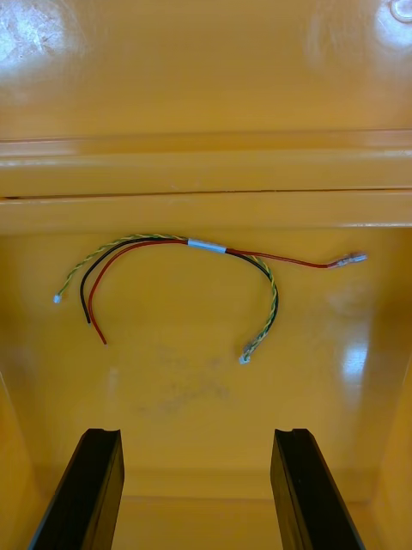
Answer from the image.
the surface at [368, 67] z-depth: 16.7 centimetres
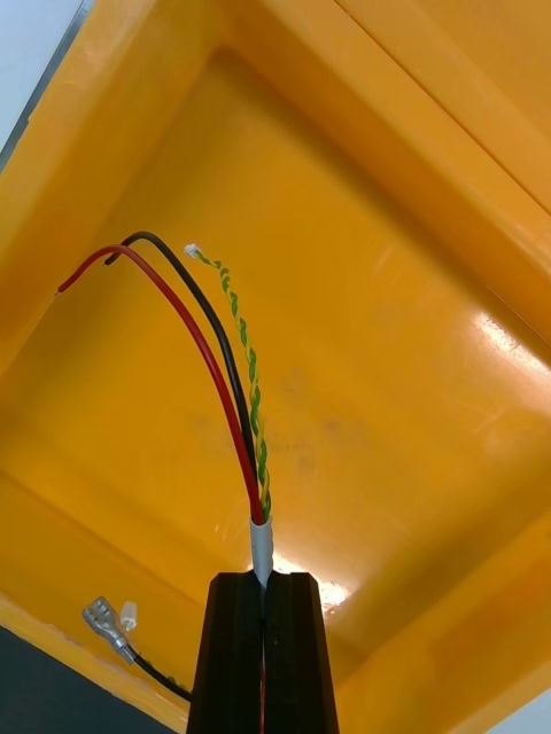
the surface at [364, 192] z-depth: 22.0 centimetres
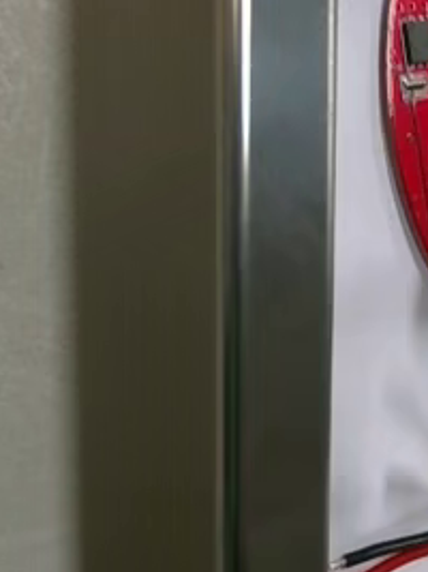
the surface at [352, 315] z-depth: 12.1 centimetres
